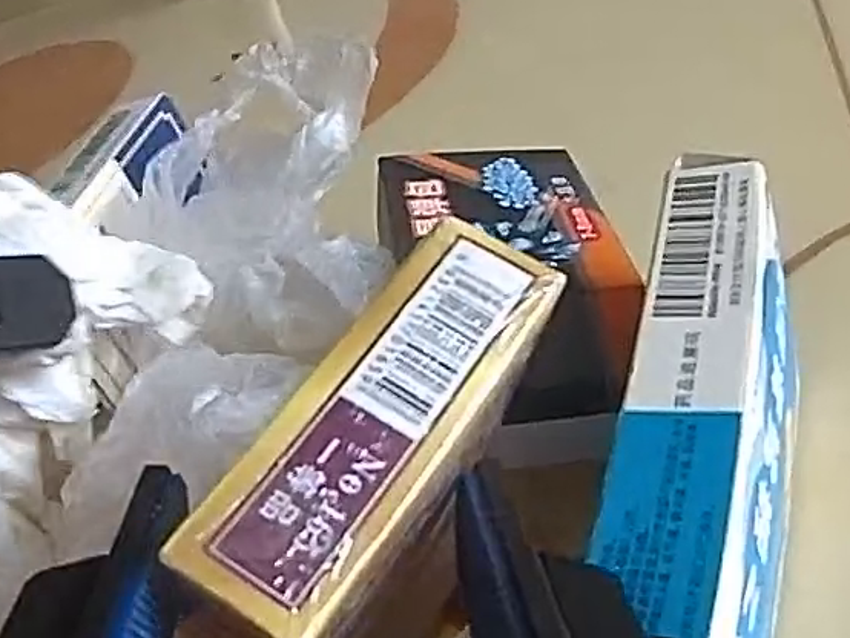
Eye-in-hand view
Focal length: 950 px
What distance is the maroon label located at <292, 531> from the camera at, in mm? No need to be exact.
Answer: 109 mm
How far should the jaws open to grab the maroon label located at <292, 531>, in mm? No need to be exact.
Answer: 12 mm
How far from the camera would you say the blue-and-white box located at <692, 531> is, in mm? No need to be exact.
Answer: 106 mm
